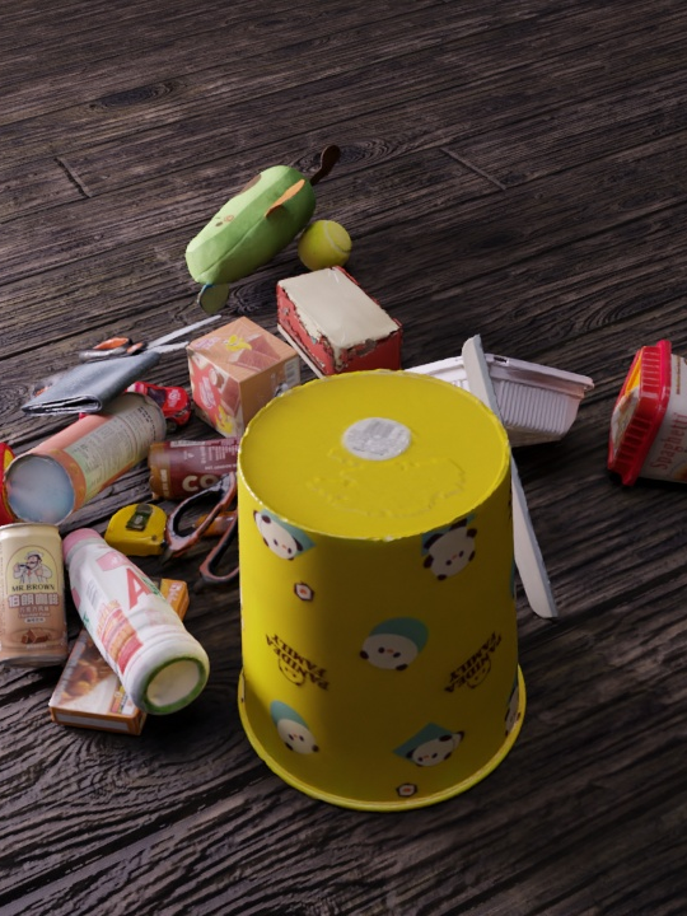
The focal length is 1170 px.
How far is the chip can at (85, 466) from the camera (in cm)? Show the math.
Edges: (9, 508), (162, 411)
Real size across the line of sight: about 16.9 cm
Apparent size = sqrt((162 - 9)^2 + (508 - 411)^2) = 181 px
Distance = focal length * real size / apparent size = 1170 * 16.9 / 181 = 109.2 cm
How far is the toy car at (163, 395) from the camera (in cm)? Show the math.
Edges: (136, 381), (186, 425)
Real size across the line of sight: about 7.0 cm
Apparent size = sqrt((186 - 136)^2 + (425 - 381)^2) = 67 px
Distance = focal length * real size / apparent size = 1170 * 7.0 / 67 = 122.2 cm
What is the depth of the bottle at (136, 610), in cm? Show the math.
Edges: (69, 534), (190, 704)
Real size across the line of sight: about 17.1 cm
Apparent size = sqrt((190 - 69)^2 + (704 - 534)^2) = 209 px
Distance = focal length * real size / apparent size = 1170 * 17.1 / 209 = 95.7 cm
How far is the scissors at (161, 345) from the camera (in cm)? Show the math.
Edges: (36, 392), (222, 320)
Real size across the line of sight: about 21.5 cm
Apparent size = sqrt((222 - 36)^2 + (392 - 320)^2) = 199 px
Distance = focal length * real size / apparent size = 1170 * 21.5 / 199 = 126.4 cm
